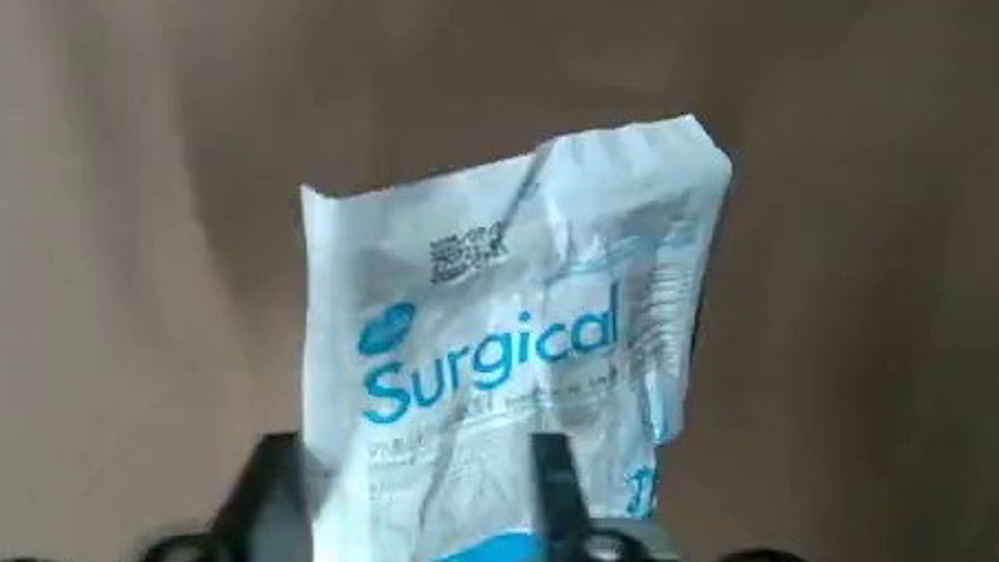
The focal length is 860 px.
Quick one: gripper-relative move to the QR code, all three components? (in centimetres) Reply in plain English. 1 cm to the right, 4 cm up and 2 cm back.
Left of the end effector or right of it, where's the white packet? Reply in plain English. That's right.
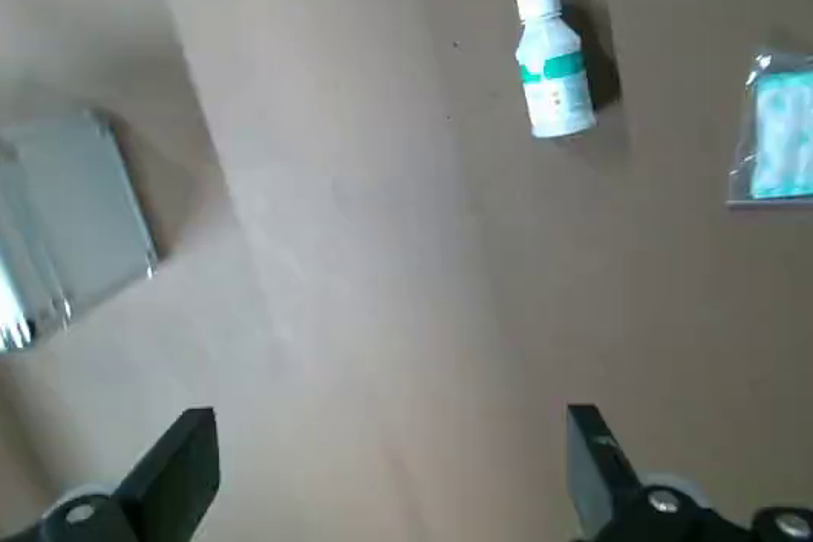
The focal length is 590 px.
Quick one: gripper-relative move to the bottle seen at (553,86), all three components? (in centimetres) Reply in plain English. 9 cm to the right, 10 cm up and 27 cm forward.
